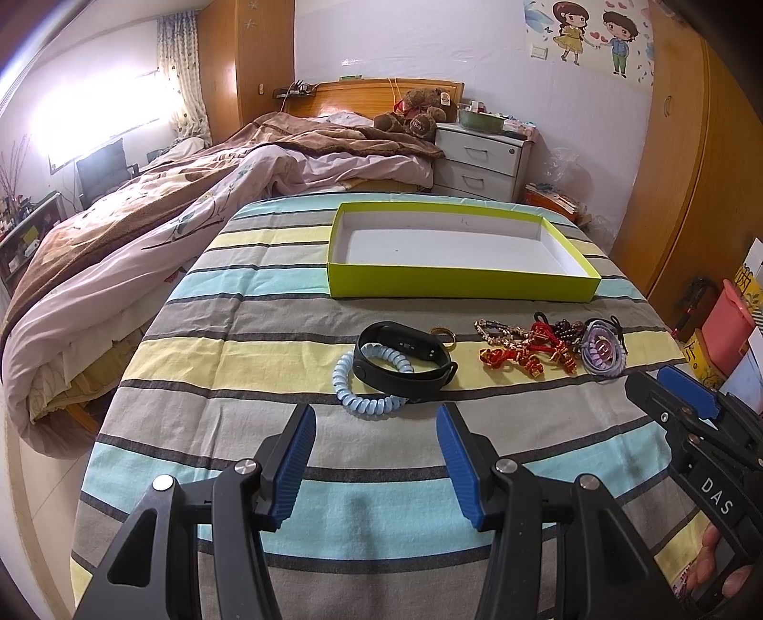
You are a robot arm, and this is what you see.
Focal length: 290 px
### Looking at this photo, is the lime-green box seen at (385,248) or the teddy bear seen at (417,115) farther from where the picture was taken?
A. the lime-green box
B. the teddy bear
B

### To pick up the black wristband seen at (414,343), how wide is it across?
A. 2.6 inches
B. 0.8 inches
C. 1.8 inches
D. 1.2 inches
A

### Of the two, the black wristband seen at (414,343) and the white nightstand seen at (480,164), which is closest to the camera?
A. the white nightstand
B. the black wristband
B

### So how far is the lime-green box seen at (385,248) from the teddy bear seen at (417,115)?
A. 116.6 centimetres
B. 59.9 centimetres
A

